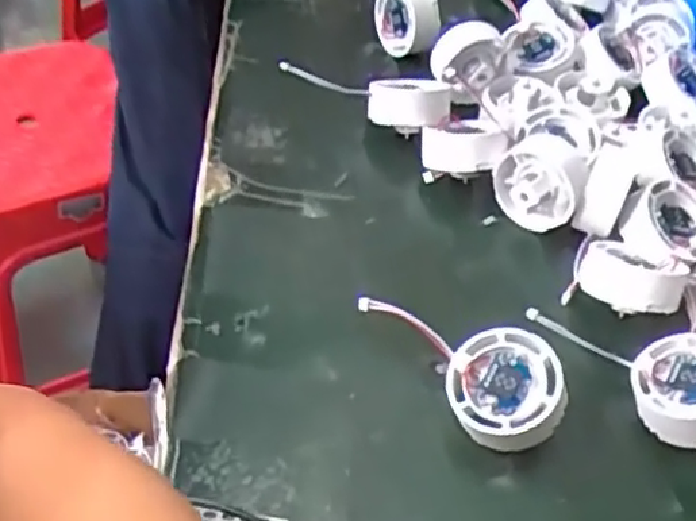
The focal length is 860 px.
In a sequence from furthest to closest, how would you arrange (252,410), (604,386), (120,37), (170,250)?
(170,250) > (120,37) > (604,386) > (252,410)

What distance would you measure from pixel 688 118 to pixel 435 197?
192 millimetres

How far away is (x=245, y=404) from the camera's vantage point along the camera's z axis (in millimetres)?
418

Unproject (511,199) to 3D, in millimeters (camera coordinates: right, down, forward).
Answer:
(101, -38, 533)

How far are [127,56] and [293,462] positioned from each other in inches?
24.65

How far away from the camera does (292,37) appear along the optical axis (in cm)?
70.4

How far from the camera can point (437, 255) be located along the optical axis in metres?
0.528

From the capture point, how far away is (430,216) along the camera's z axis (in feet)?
1.817

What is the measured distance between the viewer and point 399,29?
66.4 centimetres

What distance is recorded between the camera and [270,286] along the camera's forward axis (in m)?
0.486

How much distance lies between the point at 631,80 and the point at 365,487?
0.401m

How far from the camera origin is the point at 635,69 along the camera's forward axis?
2.135 feet

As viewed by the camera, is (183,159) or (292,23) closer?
(292,23)

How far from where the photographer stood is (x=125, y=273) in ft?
3.298

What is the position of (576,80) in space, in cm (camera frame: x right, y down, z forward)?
(16.8, -13.3, 63.7)

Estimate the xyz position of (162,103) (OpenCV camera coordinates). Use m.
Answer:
(-0.197, -0.168, 0.907)

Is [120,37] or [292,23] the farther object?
[120,37]

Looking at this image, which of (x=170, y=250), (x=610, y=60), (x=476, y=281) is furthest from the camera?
(x=170, y=250)

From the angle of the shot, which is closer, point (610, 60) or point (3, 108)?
point (610, 60)

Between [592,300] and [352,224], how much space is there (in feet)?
0.487

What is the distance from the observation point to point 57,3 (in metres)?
1.880

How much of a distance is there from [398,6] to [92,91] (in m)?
0.626

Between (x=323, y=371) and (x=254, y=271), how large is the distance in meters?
0.086
